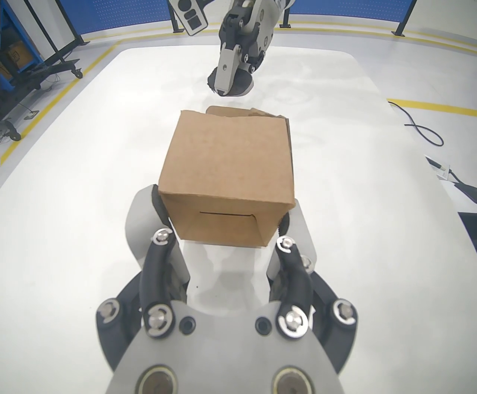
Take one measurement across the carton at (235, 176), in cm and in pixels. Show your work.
Physical span ≈ 7.6 cm
Opposite edges: (161, 171), (293, 181)
Span in the image = √((293 - 161)² + (181 - 171)²) = 132 px
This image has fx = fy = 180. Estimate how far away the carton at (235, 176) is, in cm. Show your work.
Distance from the camera = focal length × physical span / span in the image = 180 × 7.6 / 132 = 10.4 cm
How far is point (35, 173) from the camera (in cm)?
23.1
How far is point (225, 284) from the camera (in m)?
0.155
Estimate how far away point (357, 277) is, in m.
0.154
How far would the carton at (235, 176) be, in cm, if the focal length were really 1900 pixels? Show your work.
Distance from the camera = focal length × physical span / span in the image = 1900 × 7.6 / 132 = 109.4 cm
